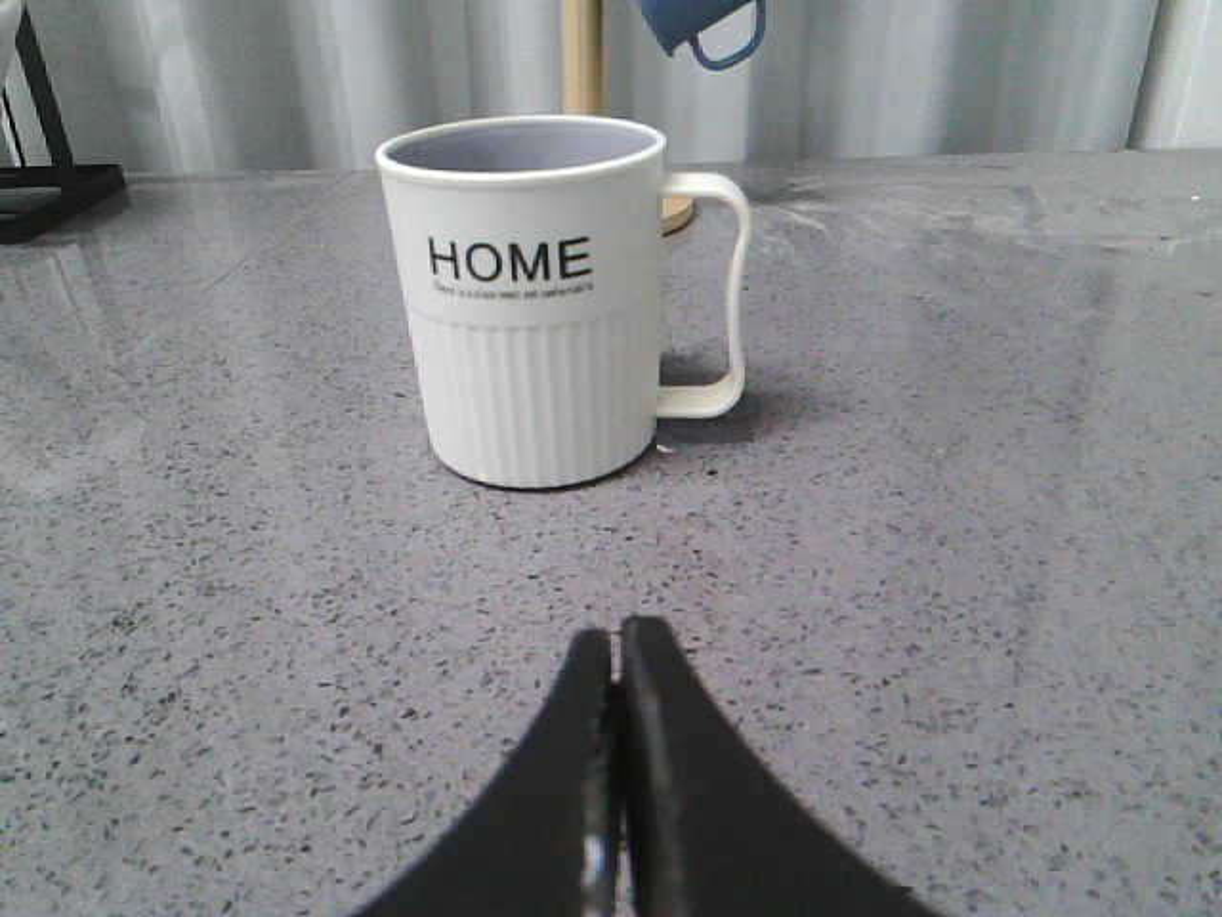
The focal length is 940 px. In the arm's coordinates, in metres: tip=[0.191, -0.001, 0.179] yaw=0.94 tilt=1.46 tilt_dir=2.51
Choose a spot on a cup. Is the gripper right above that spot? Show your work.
Cup: pixel (533, 308)
Spot straight below the gripper: below the image
Gap right in the image ≈ -0.024 m
Gap up in the image ≈ 0.156 m
Image right, in the arm's axes = (cos(yaw), sin(yaw)) = (cos(0.94), sin(0.94)) = (0.590, 0.808)
Image up, in the arm's axes = (-sin(yaw), cos(yaw)) = (-0.808, 0.590)
Move = gap right * image right + gap up * image up = -0.024 * (0.590, 0.808) + 0.156 * (-0.808, 0.590) = (-0.140, 0.073) m
Goal = tip + move = (0.191, -0.001) + (-0.140, 0.073) = (0.051, 0.072) m
Distance to move = sqrt((-0.140)^2 + 0.073^2) = 0.158 m
Lined up (within 0.02 m)? 0.158 >= 0.02, so no
